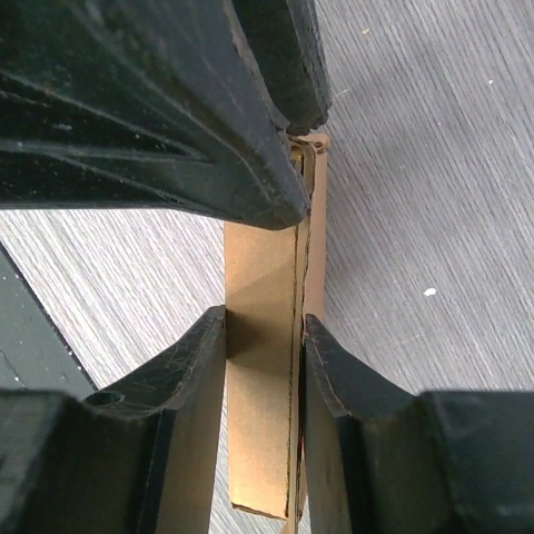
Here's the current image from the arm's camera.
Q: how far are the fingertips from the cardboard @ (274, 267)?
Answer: It measures 1.1 in.
